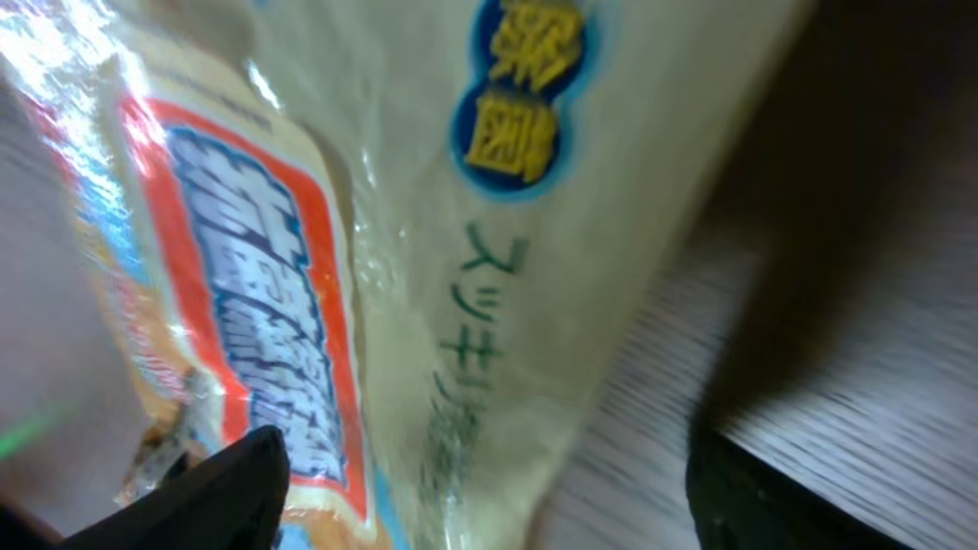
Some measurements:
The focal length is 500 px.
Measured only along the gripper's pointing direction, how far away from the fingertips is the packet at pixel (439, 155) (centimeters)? Approximately 2.9 cm
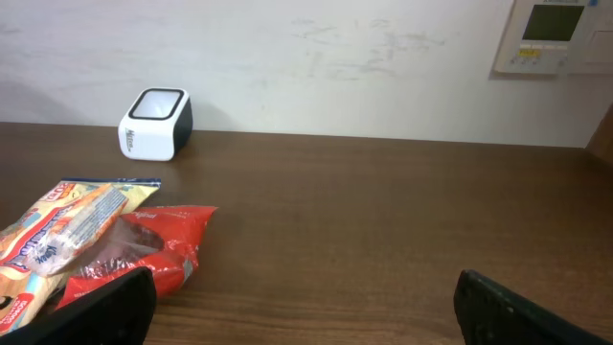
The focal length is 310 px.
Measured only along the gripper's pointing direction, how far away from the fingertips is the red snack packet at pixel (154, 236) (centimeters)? Approximately 17.5 cm
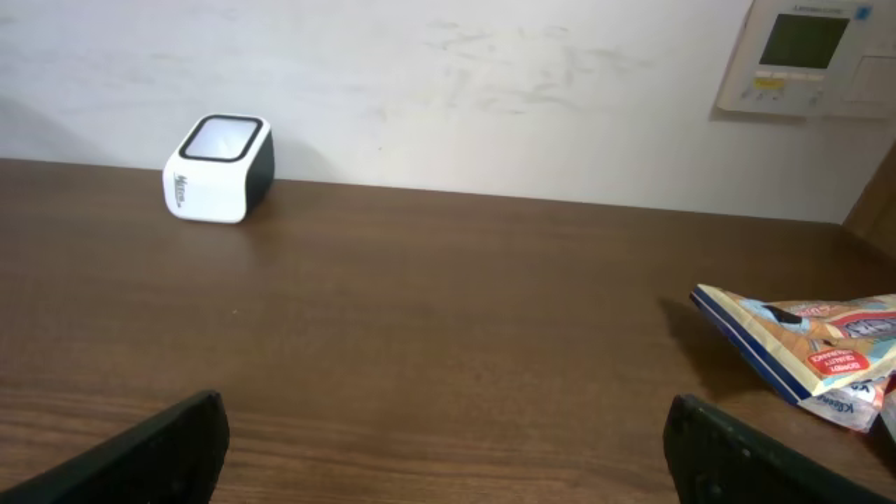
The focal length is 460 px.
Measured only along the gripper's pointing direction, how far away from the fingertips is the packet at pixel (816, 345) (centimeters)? Approximately 15.8 cm
